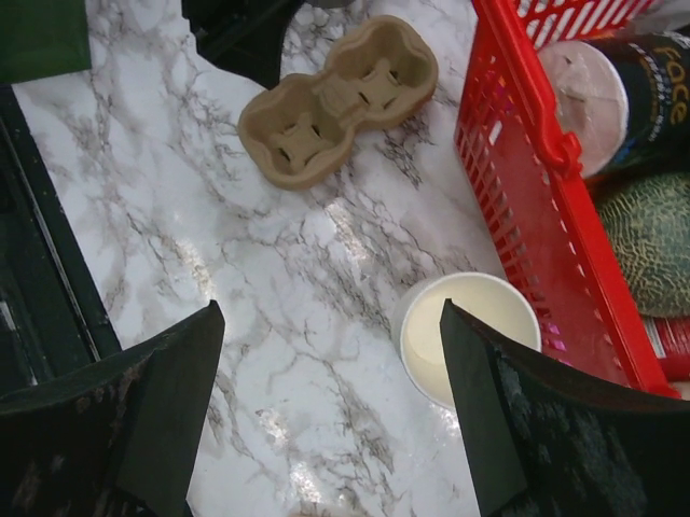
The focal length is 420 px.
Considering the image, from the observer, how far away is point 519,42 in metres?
0.24

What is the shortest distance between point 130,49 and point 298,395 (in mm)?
465

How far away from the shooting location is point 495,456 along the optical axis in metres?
0.10

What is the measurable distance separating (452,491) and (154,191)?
46.7 cm

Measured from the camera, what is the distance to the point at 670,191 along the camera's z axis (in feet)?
1.04

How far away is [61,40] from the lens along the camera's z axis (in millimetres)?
469

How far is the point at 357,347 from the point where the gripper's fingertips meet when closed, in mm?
321

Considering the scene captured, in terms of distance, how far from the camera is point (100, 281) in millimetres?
479

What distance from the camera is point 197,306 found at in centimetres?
47.2

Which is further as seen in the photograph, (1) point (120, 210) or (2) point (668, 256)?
(1) point (120, 210)

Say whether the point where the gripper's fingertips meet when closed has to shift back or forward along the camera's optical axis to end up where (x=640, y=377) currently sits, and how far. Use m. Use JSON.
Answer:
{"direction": "forward", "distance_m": 0.073}

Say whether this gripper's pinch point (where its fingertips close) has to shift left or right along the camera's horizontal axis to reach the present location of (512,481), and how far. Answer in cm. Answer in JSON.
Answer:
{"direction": "right", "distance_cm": 4.0}

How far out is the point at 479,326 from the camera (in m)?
0.12

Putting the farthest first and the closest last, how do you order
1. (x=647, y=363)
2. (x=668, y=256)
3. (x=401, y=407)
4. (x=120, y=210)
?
(x=120, y=210)
(x=401, y=407)
(x=668, y=256)
(x=647, y=363)

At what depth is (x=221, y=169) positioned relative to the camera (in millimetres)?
493

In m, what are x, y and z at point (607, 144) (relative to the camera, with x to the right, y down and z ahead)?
(0.178, -0.080, 0.287)

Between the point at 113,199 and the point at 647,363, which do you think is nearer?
the point at 647,363

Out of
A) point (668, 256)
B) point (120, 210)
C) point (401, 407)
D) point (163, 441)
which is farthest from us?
point (120, 210)

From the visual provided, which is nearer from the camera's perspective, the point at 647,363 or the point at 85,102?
the point at 647,363

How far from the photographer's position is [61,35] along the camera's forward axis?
466mm

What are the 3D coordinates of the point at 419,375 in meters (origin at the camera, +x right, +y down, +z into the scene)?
(0.048, 0.077, 0.285)

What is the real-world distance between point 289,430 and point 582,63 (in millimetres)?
420

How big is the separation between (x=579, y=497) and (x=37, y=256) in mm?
579

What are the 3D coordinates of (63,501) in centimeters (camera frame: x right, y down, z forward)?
(-4.6, 3.9, 6.8)

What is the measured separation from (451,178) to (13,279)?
516mm

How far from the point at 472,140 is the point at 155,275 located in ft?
1.21

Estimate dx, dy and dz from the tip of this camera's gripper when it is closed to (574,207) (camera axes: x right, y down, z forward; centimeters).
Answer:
(13.3, -5.0, 8.7)
